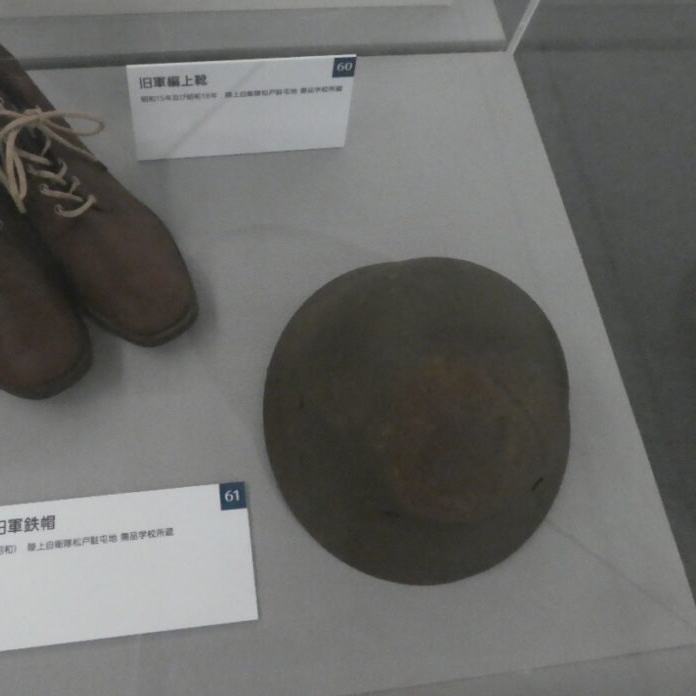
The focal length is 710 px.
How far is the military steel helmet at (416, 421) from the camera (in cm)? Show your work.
Endpoints: (416, 258), (416, 585)
True size: about 24.5 cm
Size in the image = 585 - 258 = 327 px
Depth = focal length * true size / size in the image = 710 * 24.5 / 327 = 53.2 cm
